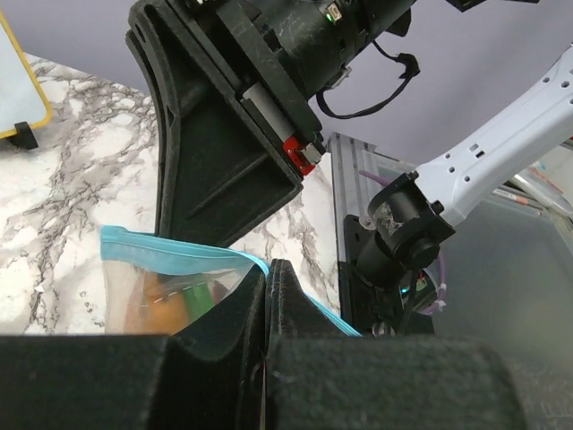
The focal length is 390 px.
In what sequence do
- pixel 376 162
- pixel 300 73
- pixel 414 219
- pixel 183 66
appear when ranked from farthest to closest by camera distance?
pixel 376 162
pixel 414 219
pixel 300 73
pixel 183 66

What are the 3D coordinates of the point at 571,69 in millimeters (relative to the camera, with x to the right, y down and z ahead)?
(262, -134, 352)

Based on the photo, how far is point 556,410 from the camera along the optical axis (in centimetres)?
46.7

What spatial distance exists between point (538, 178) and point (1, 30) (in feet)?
3.337

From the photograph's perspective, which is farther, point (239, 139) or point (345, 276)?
point (345, 276)

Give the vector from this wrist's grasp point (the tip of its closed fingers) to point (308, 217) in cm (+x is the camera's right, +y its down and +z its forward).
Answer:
(3.8, -1.7, 40.6)

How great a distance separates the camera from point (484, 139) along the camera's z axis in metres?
0.386

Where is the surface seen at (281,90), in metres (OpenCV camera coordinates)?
(-0.002, -0.052, 0.165)

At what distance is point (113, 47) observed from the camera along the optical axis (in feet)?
2.034

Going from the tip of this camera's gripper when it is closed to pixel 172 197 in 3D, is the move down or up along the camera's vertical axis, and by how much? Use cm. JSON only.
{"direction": "up", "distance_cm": 2.8}

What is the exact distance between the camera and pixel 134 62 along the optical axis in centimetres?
63.6

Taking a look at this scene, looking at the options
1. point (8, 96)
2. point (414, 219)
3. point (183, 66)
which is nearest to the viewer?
point (183, 66)

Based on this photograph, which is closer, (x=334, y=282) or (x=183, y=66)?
(x=183, y=66)

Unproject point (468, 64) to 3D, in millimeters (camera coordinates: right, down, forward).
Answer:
(293, -243, 621)

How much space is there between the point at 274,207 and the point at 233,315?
0.334ft

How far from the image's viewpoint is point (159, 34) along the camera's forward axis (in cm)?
15.1

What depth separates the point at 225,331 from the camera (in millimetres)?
80

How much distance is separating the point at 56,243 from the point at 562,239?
0.876 m

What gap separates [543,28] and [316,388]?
72.7cm

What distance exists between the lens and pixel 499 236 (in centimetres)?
69.5

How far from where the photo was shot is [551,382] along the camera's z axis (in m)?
0.494

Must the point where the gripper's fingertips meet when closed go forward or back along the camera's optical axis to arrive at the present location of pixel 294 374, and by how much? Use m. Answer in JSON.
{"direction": "back", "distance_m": 0.117}

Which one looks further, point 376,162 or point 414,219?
point 376,162

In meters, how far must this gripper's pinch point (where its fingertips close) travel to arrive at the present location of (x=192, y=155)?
0.063

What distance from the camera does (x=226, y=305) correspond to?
96 millimetres

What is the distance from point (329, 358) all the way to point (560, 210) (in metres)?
0.994

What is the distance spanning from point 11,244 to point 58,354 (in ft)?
1.392
